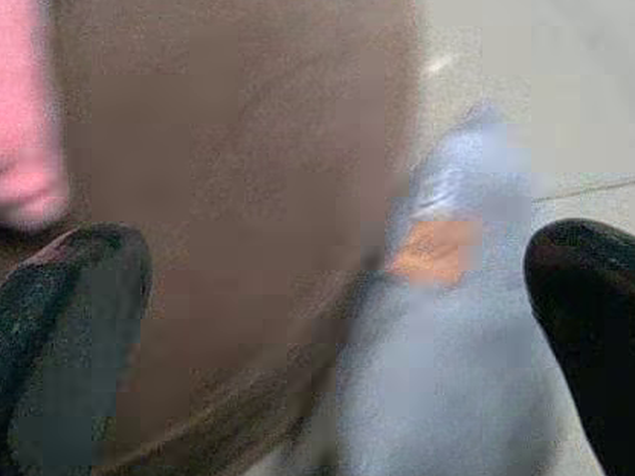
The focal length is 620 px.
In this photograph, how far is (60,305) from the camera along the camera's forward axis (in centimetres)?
7.0

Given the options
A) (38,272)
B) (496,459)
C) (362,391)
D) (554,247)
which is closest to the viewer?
(38,272)

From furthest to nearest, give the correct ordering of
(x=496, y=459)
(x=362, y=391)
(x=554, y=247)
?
(x=496, y=459)
(x=362, y=391)
(x=554, y=247)

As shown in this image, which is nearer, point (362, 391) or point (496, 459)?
point (362, 391)

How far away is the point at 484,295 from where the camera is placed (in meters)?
0.430

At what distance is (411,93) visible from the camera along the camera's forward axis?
20.08 inches

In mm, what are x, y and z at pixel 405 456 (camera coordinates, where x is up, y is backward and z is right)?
(-130, -388, 52)

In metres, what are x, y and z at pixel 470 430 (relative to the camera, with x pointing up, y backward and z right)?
(-0.126, -0.425, 0.100)

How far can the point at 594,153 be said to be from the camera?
0.936m

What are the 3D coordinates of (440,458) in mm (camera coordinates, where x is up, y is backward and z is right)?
(-138, -410, 77)

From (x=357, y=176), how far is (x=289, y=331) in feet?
0.393

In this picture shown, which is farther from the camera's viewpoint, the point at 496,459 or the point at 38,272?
the point at 496,459

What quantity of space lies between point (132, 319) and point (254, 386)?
318 millimetres

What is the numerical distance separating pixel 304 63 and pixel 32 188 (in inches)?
8.73

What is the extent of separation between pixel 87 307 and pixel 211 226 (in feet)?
1.084

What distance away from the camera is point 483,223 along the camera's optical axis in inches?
17.58

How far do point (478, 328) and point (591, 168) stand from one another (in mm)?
603

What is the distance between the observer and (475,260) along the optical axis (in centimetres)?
43.3

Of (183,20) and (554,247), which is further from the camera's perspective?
(183,20)

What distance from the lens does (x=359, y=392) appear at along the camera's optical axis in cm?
40.2

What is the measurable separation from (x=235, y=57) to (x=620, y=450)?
16.62 inches

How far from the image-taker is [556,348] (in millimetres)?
99

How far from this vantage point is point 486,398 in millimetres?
430
